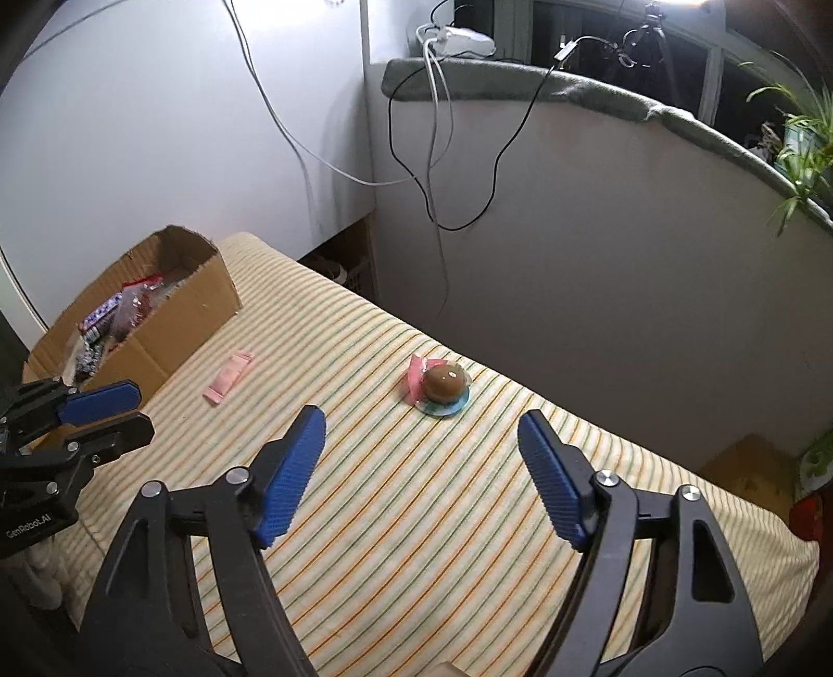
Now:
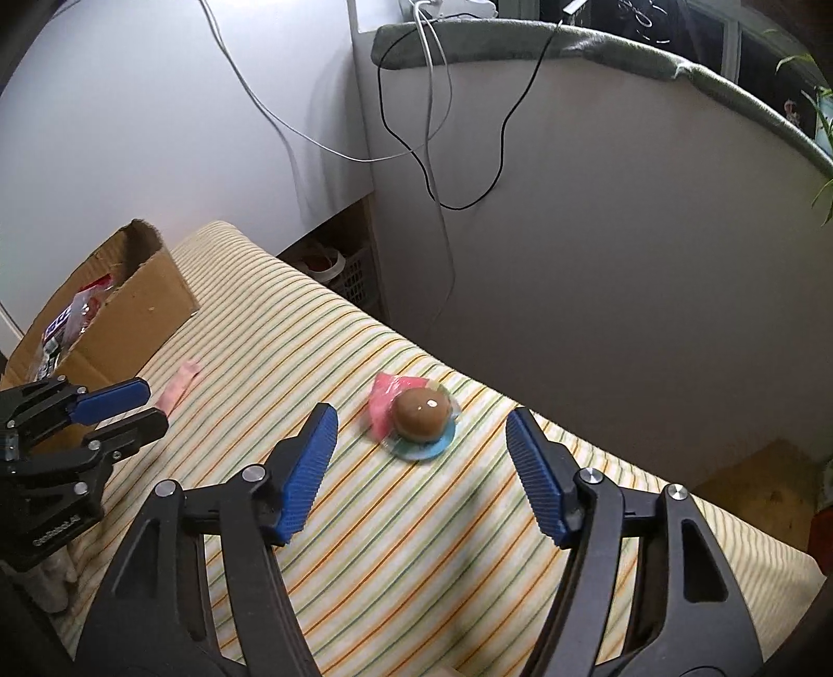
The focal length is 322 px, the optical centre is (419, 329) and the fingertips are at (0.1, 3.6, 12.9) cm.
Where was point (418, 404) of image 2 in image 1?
[443, 374]
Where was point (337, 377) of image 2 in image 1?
[376, 361]
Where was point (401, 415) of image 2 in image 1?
[431, 382]
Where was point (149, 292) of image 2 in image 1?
[204, 290]
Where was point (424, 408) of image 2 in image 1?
[446, 377]
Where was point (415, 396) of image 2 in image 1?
[439, 370]
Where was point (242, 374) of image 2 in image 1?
[295, 360]
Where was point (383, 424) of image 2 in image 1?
[417, 391]
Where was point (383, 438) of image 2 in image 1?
[417, 401]
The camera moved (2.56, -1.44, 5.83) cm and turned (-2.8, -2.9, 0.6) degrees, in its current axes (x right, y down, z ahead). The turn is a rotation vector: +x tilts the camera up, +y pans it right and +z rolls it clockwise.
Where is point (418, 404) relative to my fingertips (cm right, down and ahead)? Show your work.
Same point in image 1: (443, 374)
Lens distortion: small
Without the rotation = (443, 374) rotated by (2.8, 2.9, -0.6) degrees = (460, 358)
Parallax in y = 358 - 404 = -46 px
Pixels from centre = 358 - 329 = 29 px
Depth = (focal length × move down - pixels from centre × move ahead) / parallax = (322 × (-1.44) - 29 × 5.83) / (-46) = (-463.68 - 169.07) / (-46) = -632.75 / (-46) = 13.8 cm
Right of the camera = (x - centre x) × depth / focal length = (418 - 419) × 13.8 / 322 = 0.0 cm
Down from the camera = (y - centre y) × depth / focal length = (404 - 329) × 13.8 / 322 = 3.2 cm
From the fingertips = (right, down, depth) - fingertips = (0.0, 3.2, 13.8) - (0.1, 3.6, 12.9) = (-0.1, -0.4, 0.9) cm
Between the fingers? maybe
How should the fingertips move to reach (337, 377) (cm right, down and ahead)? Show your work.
Same point in image 1: (376, 361)
Lens distortion: small
Without the rotation = (376, 361) rotated by (2.8, 2.9, -0.6) degrees = (393, 345)
Parallax in x = 393 - 337 = 56 px
Pixels from centre = 393 - 419 = -26 px
Depth = (focal length × move right - pixels from centre × move ahead) / parallax = (322 × 2.56 - (-26) × 5.83) / 56 = (824.32 - (-151.58)) / 56 = 975.9 / 56 = 17.4 cm
Right of the camera = (x - centre x) × depth / focal length = (337 - 419) × 17.4 / 322 = -4.4 cm
Down from the camera = (y - centre y) × depth / focal length = (377 - 329) × 17.4 / 322 = 2.6 cm
From the fingertips = (right, down, depth) - fingertips = (-4.4, 2.6, 17.4) - (0.1, 3.6, 12.9) = (-4.5, -1.0, 4.5) cm
Between the fingers? no
